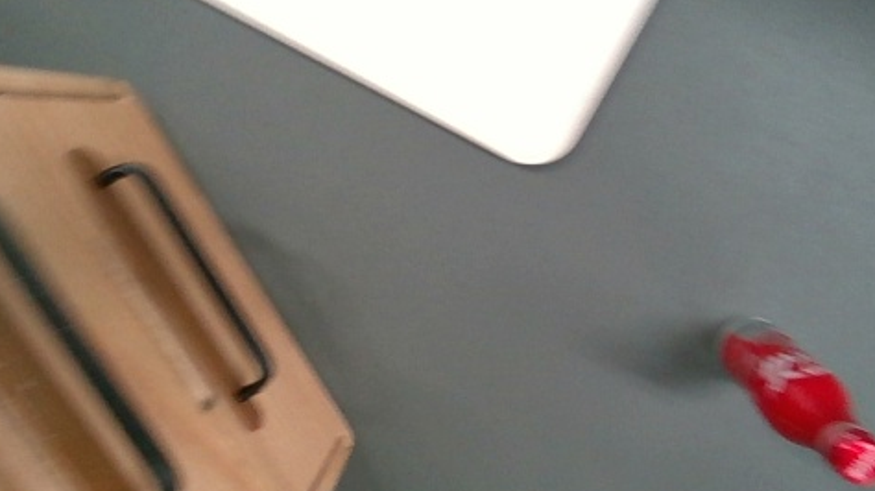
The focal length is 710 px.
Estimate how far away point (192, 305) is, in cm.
47.1
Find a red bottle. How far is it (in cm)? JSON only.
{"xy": [800, 397], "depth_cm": 44.6}
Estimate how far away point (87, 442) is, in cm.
32.3
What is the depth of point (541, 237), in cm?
56.0
